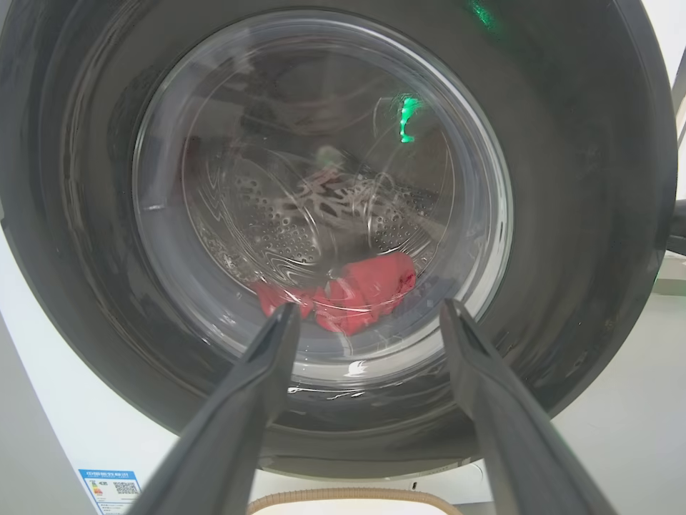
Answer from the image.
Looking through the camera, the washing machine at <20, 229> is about 0.250 metres away.
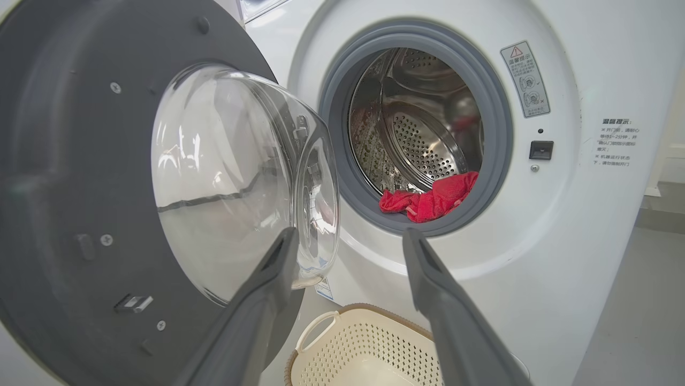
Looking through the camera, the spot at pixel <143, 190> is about 0.188 metres away.
